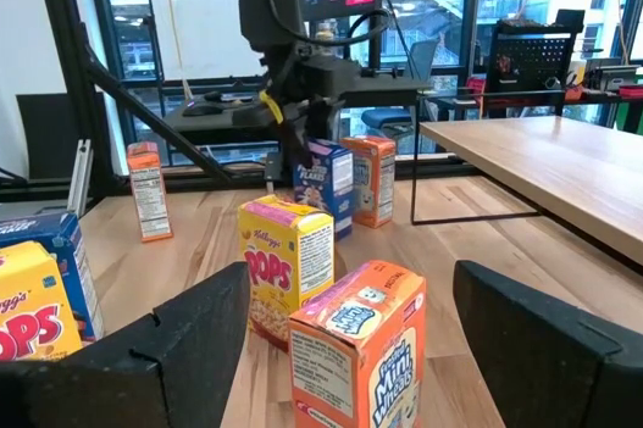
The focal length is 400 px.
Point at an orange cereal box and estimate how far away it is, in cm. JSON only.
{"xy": [372, 149], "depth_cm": 53.6}
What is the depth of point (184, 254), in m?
0.52
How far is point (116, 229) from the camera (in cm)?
59.6
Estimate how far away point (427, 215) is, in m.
0.61
